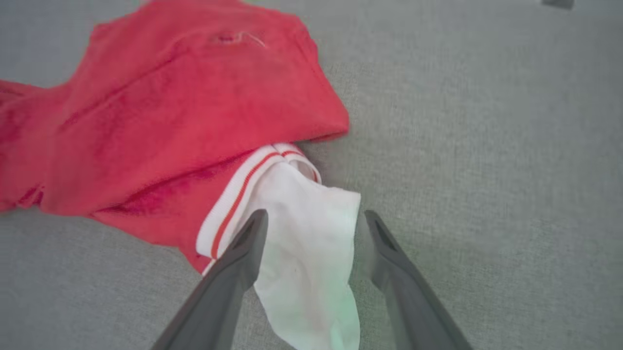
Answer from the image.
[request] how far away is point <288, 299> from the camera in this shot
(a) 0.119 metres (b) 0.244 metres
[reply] a
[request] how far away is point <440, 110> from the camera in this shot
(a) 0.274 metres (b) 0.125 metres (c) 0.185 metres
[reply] c
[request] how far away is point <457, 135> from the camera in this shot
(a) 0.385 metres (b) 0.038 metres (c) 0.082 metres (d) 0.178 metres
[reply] d
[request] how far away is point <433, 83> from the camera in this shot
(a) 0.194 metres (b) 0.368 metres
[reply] a
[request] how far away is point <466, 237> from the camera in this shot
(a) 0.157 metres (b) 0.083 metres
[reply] a
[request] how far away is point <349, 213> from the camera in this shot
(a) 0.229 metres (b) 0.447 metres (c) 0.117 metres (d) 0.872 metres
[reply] c
